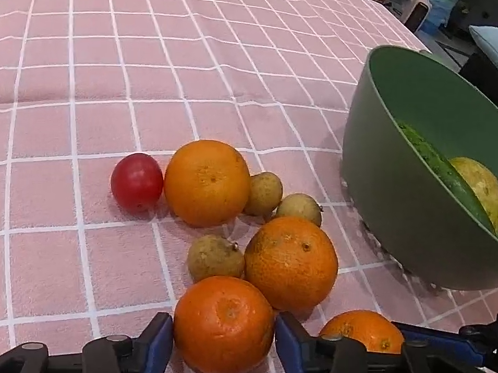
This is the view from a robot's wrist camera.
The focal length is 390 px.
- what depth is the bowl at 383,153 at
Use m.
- Around 0.196 metres.
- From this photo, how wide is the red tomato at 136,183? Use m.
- The red tomato at 136,183: about 0.027 metres.
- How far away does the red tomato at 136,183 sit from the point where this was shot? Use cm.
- 18.4 centimetres.
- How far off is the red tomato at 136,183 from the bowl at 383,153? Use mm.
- Roughly 130 millimetres.
